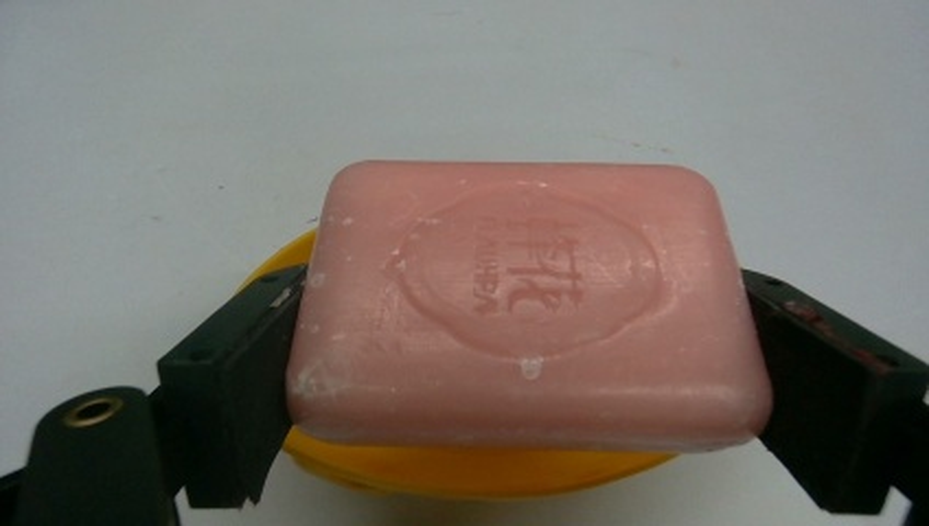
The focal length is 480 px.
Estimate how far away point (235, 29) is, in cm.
25.7
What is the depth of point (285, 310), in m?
0.077
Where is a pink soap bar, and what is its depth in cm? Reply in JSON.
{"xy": [526, 316], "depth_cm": 7.4}
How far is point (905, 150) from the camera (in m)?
0.226
